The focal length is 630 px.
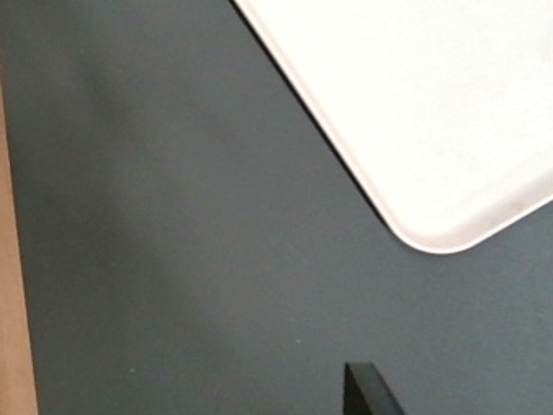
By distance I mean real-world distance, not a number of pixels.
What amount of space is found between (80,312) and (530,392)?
294 mm

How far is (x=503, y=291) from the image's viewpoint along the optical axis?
0.41 meters

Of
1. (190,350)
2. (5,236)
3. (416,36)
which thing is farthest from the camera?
(190,350)

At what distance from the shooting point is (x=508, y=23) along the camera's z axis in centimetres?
36.9

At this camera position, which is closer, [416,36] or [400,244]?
[416,36]

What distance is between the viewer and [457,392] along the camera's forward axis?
430 mm

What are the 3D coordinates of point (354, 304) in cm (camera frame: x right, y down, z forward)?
(4.8, 6.1, 41.5)

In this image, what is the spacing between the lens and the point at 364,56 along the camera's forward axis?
374 mm

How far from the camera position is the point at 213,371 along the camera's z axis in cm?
42.9

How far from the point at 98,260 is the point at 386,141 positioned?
0.651ft

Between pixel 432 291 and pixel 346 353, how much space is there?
68 millimetres

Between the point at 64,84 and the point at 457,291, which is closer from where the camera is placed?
the point at 64,84

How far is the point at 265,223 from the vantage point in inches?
15.80

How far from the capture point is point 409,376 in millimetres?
428

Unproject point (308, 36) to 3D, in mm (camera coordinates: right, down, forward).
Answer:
(18, -101, 370)

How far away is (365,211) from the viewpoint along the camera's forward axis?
1.309 ft

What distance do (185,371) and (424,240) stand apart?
178 mm

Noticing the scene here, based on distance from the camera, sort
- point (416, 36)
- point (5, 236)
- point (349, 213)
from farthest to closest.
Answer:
1. point (349, 213)
2. point (416, 36)
3. point (5, 236)

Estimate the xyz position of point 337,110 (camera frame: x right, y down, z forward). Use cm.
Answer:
(3.6, -5.9, 38.2)

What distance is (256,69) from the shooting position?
0.38 meters

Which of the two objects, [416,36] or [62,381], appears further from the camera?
[62,381]

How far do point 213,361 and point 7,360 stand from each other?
21.2cm

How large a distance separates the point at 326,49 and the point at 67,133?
0.17 metres
